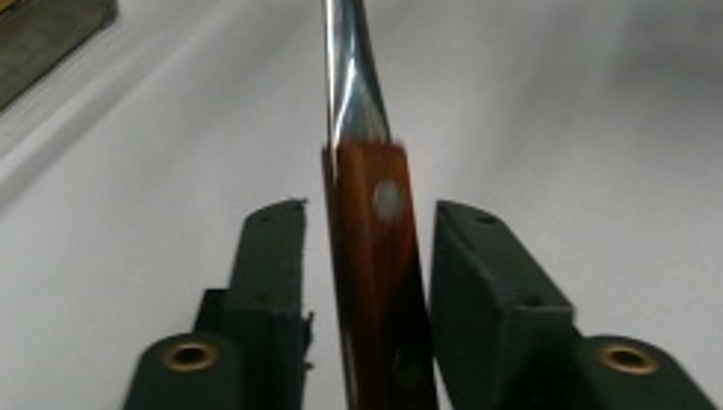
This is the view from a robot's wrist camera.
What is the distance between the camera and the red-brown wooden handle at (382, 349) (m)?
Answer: That's 0.088 m.
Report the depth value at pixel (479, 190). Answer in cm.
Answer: The camera is 21.2 cm from pixel (479, 190).
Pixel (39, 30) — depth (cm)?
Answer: Looks like 20.9 cm.
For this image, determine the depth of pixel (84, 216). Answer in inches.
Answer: Pixel (84, 216) sits about 7.4 in away.
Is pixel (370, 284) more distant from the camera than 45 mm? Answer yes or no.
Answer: Yes
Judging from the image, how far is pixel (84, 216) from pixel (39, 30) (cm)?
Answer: Just about 7.1 cm.
